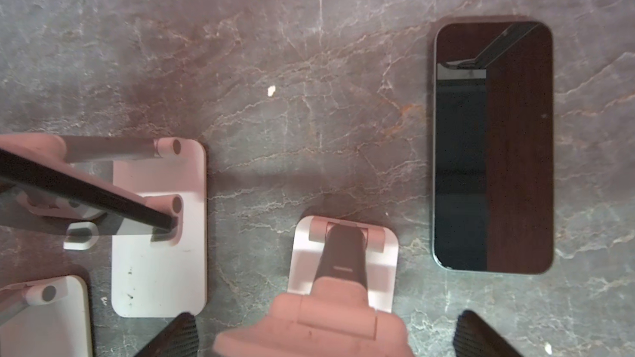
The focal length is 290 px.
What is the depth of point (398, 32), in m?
0.198
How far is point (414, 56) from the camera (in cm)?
19.6
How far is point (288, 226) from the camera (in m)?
0.196
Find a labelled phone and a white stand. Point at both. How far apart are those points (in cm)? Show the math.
Labelled phone: pixel (491, 225), depth ≈ 17.7 cm
White stand: pixel (159, 272), depth ≈ 19.4 cm
Gap across the image ≈ 21.5 cm
Depth gap = 19.4 - 17.7 = 1.7 cm
Total distance = sqrt(gap across the image^2 + depth gap^2) = sqrt(21.5^2 + 1.7^2) = 21.6 cm
